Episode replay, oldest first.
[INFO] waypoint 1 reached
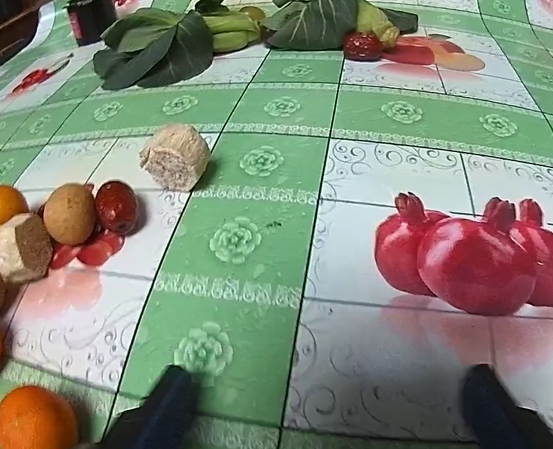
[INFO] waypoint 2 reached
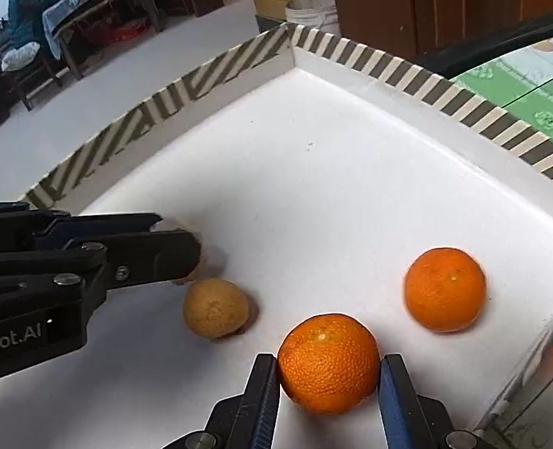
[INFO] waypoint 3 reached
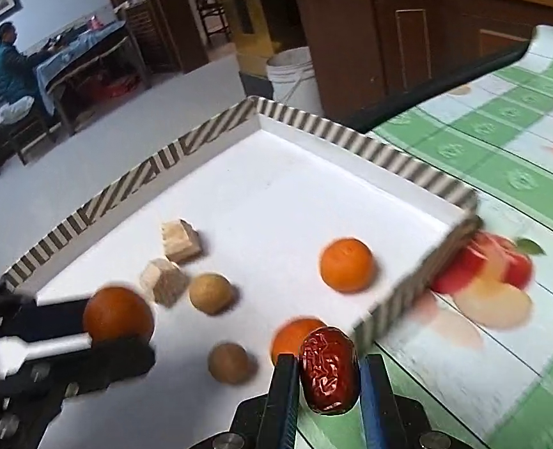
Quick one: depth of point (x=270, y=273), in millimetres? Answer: The camera is 243 mm from point (x=270, y=273).
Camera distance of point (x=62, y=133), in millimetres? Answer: 3396 mm, roughly.
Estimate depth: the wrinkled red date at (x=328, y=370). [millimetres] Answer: The wrinkled red date at (x=328, y=370) sits about 109 mm away.
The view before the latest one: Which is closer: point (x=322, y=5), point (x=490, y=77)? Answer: Going with point (x=490, y=77).
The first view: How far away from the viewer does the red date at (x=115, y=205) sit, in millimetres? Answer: Around 157 mm.
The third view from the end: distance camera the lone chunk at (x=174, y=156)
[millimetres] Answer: Estimated at 162 mm.
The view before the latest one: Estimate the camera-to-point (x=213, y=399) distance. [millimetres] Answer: Maybe 137 mm.
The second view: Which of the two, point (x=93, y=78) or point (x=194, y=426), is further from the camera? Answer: Point (x=93, y=78).
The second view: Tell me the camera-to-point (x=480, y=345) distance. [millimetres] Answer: About 125 mm from the camera.
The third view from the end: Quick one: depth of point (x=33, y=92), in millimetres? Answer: It's 323 mm away.
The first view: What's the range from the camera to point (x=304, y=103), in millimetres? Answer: It's about 225 mm away.
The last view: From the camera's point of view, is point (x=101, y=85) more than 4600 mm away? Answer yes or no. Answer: No.
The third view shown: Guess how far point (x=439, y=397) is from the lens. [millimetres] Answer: 163 mm, roughly.
